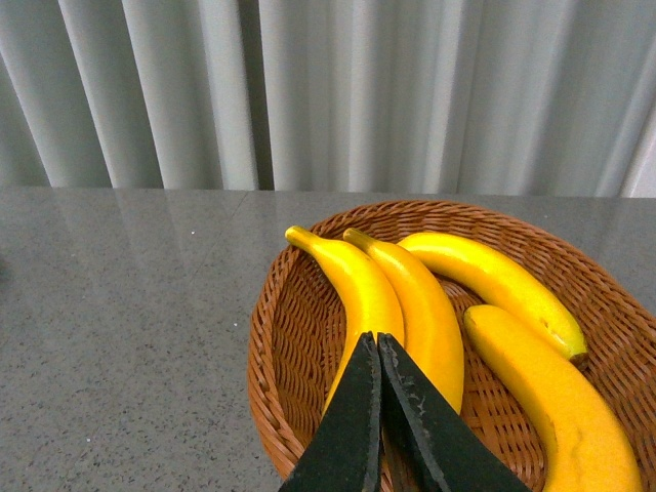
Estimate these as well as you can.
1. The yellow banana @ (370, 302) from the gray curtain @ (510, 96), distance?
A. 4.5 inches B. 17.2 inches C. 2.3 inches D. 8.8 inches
B
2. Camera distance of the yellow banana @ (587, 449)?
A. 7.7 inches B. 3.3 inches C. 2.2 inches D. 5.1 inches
A
